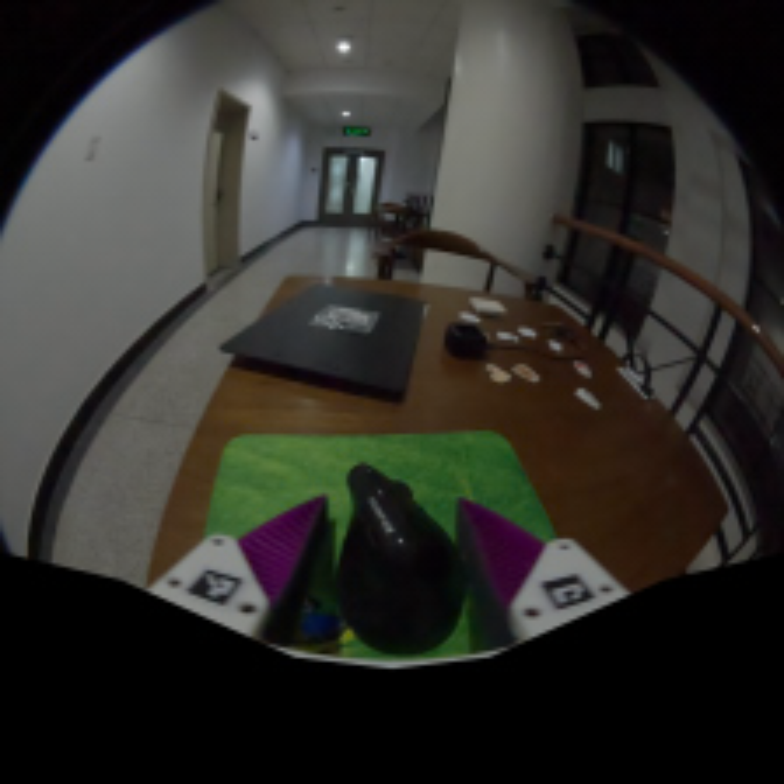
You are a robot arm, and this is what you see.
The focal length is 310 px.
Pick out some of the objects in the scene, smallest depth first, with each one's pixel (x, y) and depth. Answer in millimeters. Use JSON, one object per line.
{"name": "green mouse pad", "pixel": [260, 477], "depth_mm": 213}
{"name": "black laptop", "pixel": [341, 337], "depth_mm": 381}
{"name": "black round object", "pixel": [460, 337], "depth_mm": 393}
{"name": "wooden chair", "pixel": [421, 239], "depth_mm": 1218}

